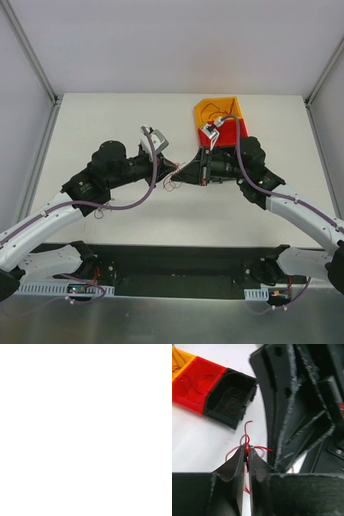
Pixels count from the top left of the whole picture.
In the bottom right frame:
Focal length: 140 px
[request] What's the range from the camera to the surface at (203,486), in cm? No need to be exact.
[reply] 3cm
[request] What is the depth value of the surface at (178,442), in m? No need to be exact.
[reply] 0.41m
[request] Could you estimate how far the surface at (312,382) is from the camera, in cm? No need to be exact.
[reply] 13cm
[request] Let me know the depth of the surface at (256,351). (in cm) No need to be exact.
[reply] 14cm
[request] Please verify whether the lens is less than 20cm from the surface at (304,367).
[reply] yes
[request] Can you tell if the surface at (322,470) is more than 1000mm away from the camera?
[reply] no
